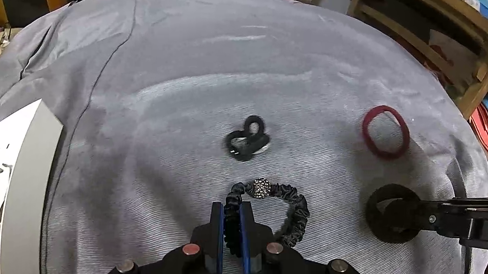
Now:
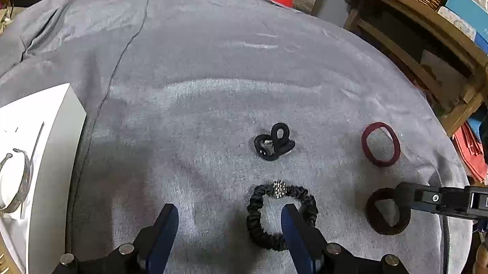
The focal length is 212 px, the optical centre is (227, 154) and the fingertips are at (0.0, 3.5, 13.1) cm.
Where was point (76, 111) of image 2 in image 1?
[50, 124]
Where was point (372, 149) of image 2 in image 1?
[374, 138]
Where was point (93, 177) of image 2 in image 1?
[66, 187]
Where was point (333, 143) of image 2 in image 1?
[325, 134]
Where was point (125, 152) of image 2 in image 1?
[97, 161]
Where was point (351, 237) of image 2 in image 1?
[346, 246]
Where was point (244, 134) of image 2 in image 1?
[216, 132]
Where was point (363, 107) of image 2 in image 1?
[363, 91]
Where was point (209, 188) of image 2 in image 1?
[171, 194]
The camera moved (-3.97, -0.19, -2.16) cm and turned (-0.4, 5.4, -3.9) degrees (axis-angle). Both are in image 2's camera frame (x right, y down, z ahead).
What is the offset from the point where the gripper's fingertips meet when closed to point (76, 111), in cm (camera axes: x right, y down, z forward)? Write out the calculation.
Match in image 1: (50, 124)
Lens distortion: too large to triangulate
Depth: about 14.5 cm
Right of the camera: about -13.0 cm
Down from the camera: about -3.7 cm
From the fingertips = (right, down, depth) - fingertips = (-13.0, -3.7, 14.5) - (0.0, 3.5, 13.1) = (-13.0, -7.2, 1.4) cm
Between the fingers? no
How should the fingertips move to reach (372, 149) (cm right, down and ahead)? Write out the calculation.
Match in image 1: (374, 138)
Lens distortion: too large to triangulate
Depth: about 20.1 cm
Right of the camera: about 16.5 cm
Down from the camera: about -0.5 cm
From the fingertips = (right, down, depth) - fingertips = (16.5, -0.5, 20.1) - (0.0, 3.5, 13.1) = (16.5, -4.0, 7.0) cm
Between the fingers? no
